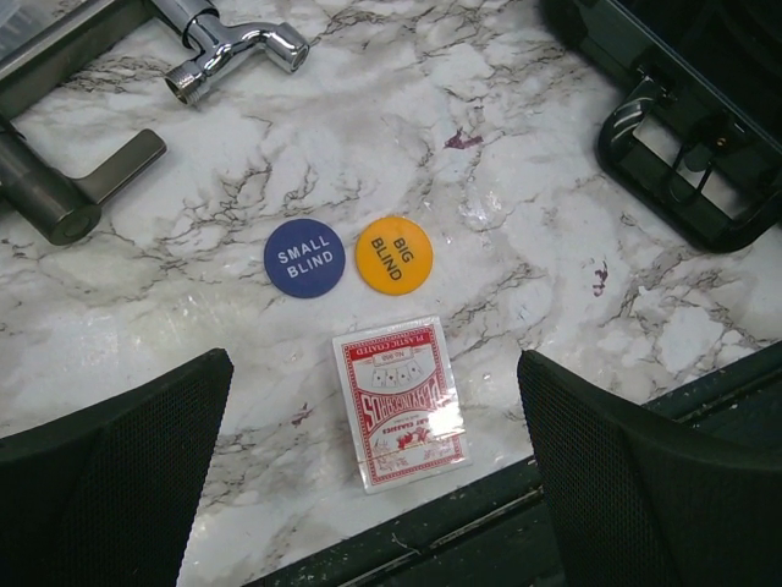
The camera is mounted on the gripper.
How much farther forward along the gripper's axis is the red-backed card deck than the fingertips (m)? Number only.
0.065
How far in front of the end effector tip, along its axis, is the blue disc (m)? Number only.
0.124
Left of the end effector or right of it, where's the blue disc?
left
